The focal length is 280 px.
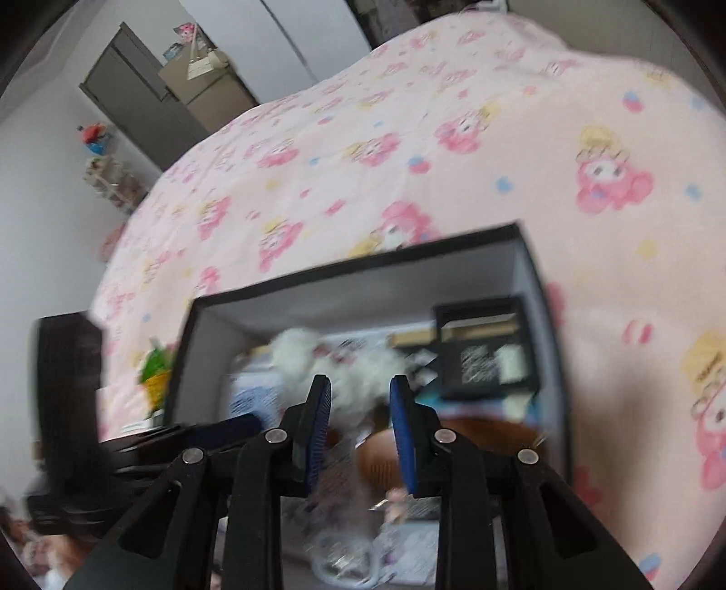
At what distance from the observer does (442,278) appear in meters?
0.186

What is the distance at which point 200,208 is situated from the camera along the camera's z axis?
483 millimetres

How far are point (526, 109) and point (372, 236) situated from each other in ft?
0.766

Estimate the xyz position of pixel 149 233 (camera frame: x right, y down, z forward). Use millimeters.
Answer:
(-676, -250, 689)

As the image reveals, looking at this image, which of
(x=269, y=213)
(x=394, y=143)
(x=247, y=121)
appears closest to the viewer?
(x=394, y=143)

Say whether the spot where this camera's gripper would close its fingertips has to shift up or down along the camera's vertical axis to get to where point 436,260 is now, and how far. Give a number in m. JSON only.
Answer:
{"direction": "up", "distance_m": 0.069}

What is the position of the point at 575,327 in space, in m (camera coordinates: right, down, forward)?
(0.157, 0.013, 0.159)

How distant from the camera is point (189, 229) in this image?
46.6cm

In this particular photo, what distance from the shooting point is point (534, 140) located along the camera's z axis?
0.657 ft

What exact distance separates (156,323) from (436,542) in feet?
1.748

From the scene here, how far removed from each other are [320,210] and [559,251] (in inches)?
11.52

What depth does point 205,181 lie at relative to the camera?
2.047 ft

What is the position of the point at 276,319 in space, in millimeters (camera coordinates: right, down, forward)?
(-76, 8, 249)

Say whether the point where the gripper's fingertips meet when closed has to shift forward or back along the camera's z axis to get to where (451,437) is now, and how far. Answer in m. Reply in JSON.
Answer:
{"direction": "back", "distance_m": 0.048}

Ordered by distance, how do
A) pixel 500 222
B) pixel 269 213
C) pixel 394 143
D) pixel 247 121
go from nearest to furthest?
pixel 500 222 < pixel 394 143 < pixel 269 213 < pixel 247 121

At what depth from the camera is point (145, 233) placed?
71.1 cm

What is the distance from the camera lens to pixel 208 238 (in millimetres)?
441

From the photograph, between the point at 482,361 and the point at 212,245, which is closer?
the point at 482,361

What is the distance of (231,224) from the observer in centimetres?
43.2

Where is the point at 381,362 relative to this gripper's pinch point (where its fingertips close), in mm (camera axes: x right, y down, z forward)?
(15, 2, 77)

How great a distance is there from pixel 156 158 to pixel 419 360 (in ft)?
10.040

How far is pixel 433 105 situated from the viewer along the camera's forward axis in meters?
0.342

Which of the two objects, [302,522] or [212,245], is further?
[212,245]

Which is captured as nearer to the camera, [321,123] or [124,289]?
[321,123]

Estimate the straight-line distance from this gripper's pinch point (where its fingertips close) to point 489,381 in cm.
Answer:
8.8

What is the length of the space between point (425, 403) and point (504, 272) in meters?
0.105

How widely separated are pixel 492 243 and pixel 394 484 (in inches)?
6.56
